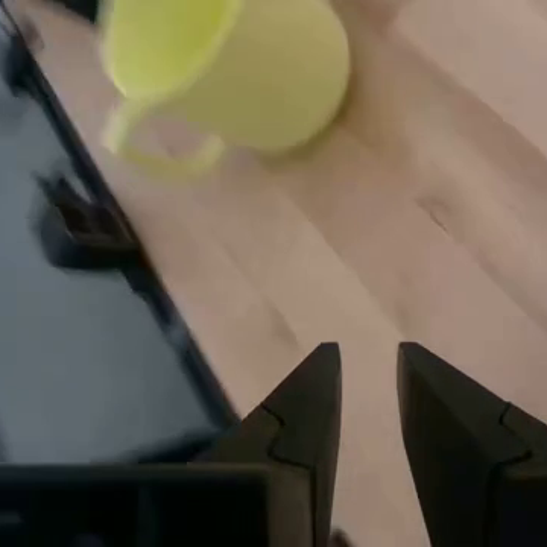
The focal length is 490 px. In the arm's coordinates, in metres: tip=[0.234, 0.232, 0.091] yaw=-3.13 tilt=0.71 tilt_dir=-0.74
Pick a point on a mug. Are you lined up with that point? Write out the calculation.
Mug: pixel (233, 63)
Where the gripper would land, going straight down: (495, 346)
Offset right in the image ≈ -0.077 m
Offset up in the image ≈ 0.108 m
Image right, in the arm's axes = (cos(yaw), sin(yaw)) = (cos(-3.13), sin(-3.13)) = (-1.000, -0.012)
Image up, in the arm's axes = (-sin(yaw), cos(yaw)) = (0.012, -1.000)
Move = offset right × image right + offset up × image up = -0.077 × (-1.000, -0.012) + 0.108 × (0.012, -1.000) = (0.078, -0.107) m
Target = tip + move = (0.234, 0.232) + (0.078, -0.107) = (0.312, 0.125) m
Distance to move = √(0.078² + (-0.107)²) = 0.132 m
Lined up (within 0.02 m)? 0.132 ≥ 0.02, so no
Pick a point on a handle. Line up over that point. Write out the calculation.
Handle: pixel (189, 166)
Where the gripper would land, going straight down: (495, 346)
Offset right in the image ≈ -0.181 m
Offset up in the image ≈ 0.106 m
Image right, in the arm's axes = (cos(yaw), sin(yaw)) = (cos(-3.13), sin(-3.13)) = (-1.000, -0.012)
Image up, in the arm's axes = (-sin(yaw), cos(yaw)) = (0.012, -1.000)
Move = offset right × image right + offset up × image up = -0.181 × (-1.000, -0.012) + 0.106 × (0.012, -1.000) = (0.182, -0.104) m
Target = tip + move = (0.234, 0.232) + (0.182, -0.104) = (0.416, 0.128) m
Distance to move = √(0.182² + (-0.104)²) = 0.210 m
Lined up before the move (within 0.02 m)? 0.210 ≥ 0.02, so no
